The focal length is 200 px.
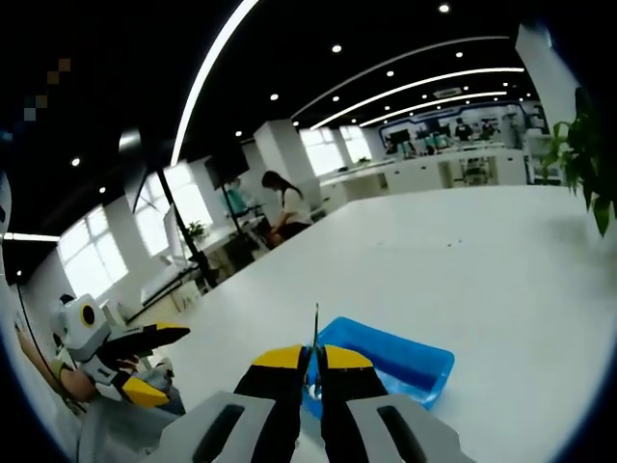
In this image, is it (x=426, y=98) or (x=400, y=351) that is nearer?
(x=400, y=351)

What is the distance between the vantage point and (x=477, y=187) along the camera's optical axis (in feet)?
2.16

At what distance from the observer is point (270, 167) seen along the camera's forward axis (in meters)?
4.09

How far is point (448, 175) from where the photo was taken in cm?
236.9

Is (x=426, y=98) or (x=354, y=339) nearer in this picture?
(x=354, y=339)

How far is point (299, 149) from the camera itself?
4.02 metres

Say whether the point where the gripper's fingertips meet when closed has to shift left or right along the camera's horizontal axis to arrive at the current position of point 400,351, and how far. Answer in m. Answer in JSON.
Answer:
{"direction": "right", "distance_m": 0.095}

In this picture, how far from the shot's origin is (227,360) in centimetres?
31.8

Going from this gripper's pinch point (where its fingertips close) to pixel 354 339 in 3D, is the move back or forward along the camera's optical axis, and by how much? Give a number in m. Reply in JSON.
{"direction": "forward", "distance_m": 0.128}

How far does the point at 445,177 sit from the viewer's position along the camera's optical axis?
7.274 ft

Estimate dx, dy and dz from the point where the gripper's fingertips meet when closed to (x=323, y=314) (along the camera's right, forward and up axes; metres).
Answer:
(0.018, 0.238, -0.064)

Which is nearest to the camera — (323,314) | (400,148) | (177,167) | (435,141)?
(323,314)

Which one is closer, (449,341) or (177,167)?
(449,341)

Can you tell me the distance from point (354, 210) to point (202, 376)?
93.0cm

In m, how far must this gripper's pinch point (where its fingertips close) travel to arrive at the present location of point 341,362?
0.05

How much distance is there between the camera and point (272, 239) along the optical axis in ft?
7.29

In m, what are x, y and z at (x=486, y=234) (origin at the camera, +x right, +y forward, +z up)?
(0.425, 0.359, 0.030)

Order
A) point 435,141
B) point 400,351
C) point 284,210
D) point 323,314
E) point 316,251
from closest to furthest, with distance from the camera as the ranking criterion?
point 400,351
point 323,314
point 316,251
point 284,210
point 435,141

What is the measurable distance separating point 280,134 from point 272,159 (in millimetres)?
565

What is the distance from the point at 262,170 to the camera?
4593mm

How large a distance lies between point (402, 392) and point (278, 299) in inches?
13.98

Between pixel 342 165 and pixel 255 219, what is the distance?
4.25m

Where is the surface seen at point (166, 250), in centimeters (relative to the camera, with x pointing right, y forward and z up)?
(-293.5, 336.0, -6.3)

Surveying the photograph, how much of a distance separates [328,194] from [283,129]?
181.1 centimetres

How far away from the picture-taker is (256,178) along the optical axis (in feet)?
14.81

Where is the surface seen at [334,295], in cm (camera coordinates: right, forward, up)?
(4.6, 40.8, -10.0)

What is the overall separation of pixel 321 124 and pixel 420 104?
9.429 feet
